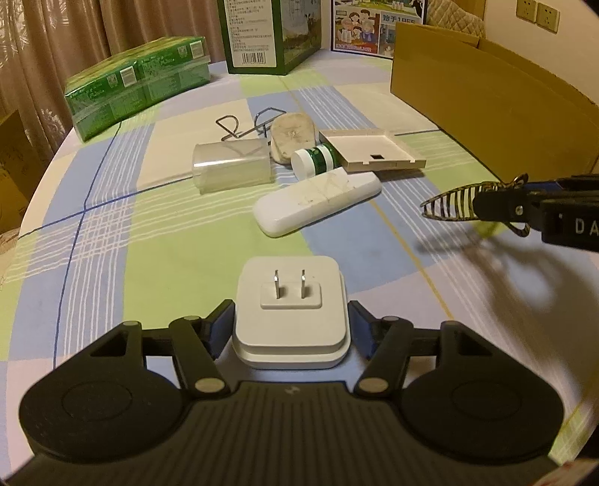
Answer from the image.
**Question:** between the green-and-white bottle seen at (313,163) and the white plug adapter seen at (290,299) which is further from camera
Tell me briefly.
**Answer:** The green-and-white bottle is further away.

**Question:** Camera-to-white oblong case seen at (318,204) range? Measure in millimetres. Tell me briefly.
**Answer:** I'd say 218 mm.

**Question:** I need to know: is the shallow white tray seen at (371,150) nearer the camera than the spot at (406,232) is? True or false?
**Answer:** False.

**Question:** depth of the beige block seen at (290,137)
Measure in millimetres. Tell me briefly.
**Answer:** About 264 mm from the camera.

